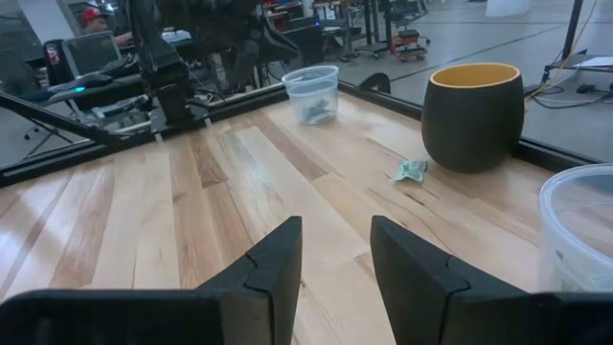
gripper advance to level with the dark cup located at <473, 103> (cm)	21.7
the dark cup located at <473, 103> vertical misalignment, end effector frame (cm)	1.3 up
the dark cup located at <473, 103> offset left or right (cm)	15.4 to the right
